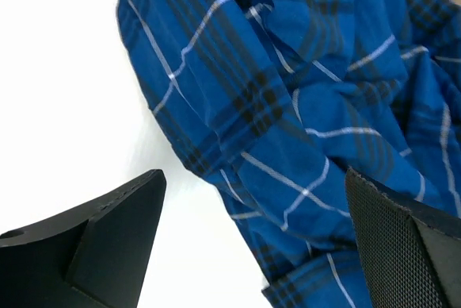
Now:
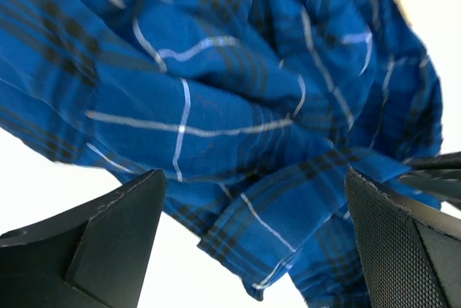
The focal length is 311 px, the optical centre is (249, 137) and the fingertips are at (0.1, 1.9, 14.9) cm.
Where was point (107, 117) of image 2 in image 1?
[254, 161]
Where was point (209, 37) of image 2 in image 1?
[351, 127]
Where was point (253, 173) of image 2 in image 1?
[341, 247]
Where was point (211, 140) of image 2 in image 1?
[323, 210]
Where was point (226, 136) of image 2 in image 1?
[336, 213]
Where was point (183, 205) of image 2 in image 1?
[266, 245]
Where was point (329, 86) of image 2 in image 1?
[450, 186]
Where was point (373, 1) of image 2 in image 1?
out of view
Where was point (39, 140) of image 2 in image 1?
[184, 150]
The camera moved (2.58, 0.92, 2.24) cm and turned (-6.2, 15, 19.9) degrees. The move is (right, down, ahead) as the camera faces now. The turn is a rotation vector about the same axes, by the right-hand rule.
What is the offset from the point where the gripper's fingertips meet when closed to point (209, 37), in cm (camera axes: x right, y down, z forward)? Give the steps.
Match in image 1: (351, 127)
Lens distortion: small
Without the rotation = (351, 127) rotated by (6.2, -15, -19.9) degrees = (254, 75)
Parallax in x = 254 - 209 = 45 px
Pixels from centre = 254 - 249 = 5 px
Depth = (focal length * move right - pixels from centre * move ahead) / parallax = (311 * 2.58 - 5 * 2.24) / 45 = (802.38 - 11.2) / 45 = 791.18 / 45 = 17.6 cm
Right of the camera = (x - centre x) * depth / focal length = (209 - 249) * 17.6 / 311 = -2.3 cm
Down from the camera = (y - centre y) * depth / focal length = (37 - 137) * 17.6 / 311 = -5.7 cm
Offset = (right, down, depth) - fingertips = (-2.3, -5.7, 17.6) - (0.1, 1.9, 14.9) = (-2.4, -7.6, 2.7) cm
Between the fingers? no
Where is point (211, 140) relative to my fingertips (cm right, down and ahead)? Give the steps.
Match in image 1: (323, 210)
Lens distortion: small
Without the rotation = (323, 210) rotated by (6.2, -15, -19.9) degrees = (255, 160)
Parallax in x = 255 - 211 = 44 px
Pixels from centre = 255 - 249 = 6 px
Depth = (focal length * move right - pixels from centre * move ahead) / parallax = (311 * 2.58 - 6 * 2.24) / 44 = (802.38 - 13.44) / 44 = 788.94 / 44 = 17.9 cm
Right of the camera = (x - centre x) * depth / focal length = (211 - 249) * 17.9 / 311 = -2.2 cm
Down from the camera = (y - centre y) * depth / focal length = (140 - 137) * 17.9 / 311 = 0.2 cm
Offset = (right, down, depth) - fingertips = (-2.2, 0.2, 17.9) - (0.1, 1.9, 14.9) = (-2.3, -1.7, 3.0) cm
Between the fingers? no
